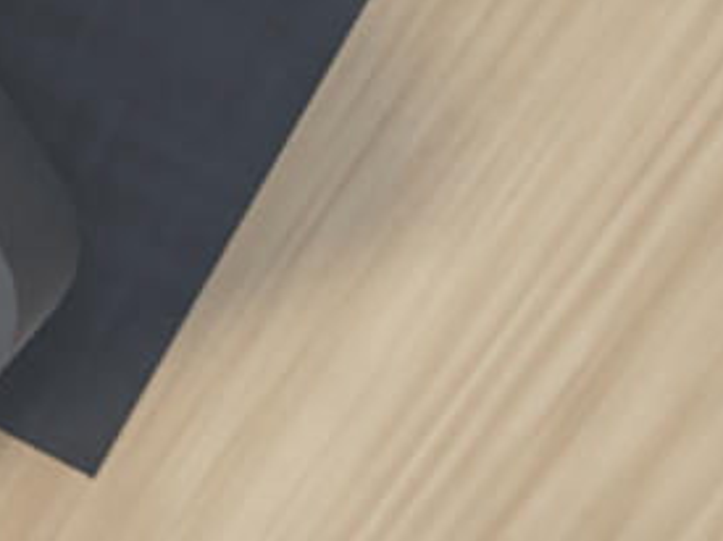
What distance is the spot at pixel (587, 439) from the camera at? roughly 24.0 centimeters
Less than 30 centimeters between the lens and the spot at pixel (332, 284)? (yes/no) yes
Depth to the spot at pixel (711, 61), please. roughly 21.5 centimeters
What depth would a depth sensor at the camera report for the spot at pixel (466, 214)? roughly 22.9 centimeters
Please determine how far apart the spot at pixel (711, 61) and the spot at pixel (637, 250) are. roughly 3.3 centimeters
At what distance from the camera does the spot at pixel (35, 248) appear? roughly 21.9 centimeters
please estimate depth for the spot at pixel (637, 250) roughly 22.7 centimeters
